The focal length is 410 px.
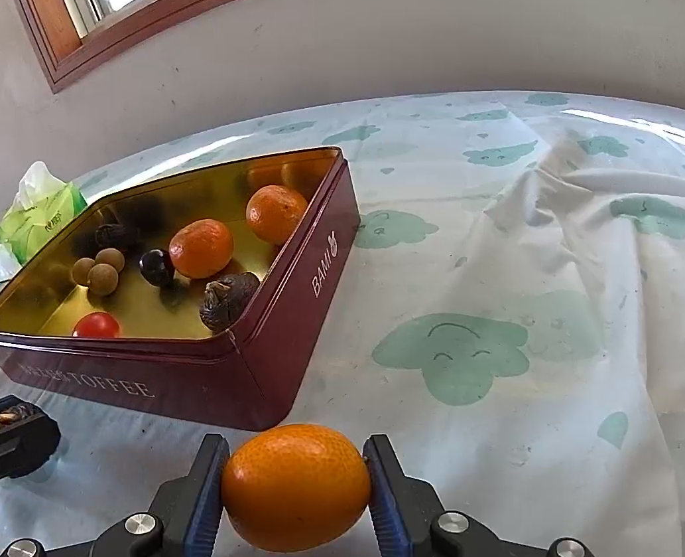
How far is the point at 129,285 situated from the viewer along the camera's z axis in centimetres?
27.7

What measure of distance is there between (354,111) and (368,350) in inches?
16.81

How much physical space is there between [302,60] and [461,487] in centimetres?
69.7

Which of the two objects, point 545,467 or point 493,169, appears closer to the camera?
point 545,467

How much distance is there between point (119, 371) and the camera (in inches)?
5.91

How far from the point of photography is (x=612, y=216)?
0.222 meters

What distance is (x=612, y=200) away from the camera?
0.236m

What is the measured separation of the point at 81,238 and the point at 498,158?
1.194 feet

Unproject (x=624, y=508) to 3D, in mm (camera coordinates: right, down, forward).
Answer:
(87, 62, 85)

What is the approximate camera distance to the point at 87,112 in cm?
78.3

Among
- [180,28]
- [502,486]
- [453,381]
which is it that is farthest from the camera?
[180,28]

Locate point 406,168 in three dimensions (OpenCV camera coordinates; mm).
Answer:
(54, -93, 334)

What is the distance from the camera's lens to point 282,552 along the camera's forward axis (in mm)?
90

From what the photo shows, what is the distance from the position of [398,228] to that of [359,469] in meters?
0.183

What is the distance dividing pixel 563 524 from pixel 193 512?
11.1 cm

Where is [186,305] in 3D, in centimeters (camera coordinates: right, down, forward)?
(-9.6, 1.5, 23.9)

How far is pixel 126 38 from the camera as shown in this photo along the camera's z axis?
2.118 ft

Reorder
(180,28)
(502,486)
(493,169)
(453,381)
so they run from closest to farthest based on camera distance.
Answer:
(502,486) < (453,381) < (493,169) < (180,28)

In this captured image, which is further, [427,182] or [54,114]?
[54,114]

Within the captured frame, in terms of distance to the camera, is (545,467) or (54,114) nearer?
(545,467)

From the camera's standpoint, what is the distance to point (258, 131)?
1.744 feet

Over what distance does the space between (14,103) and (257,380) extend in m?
1.204

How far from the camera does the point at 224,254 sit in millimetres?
249
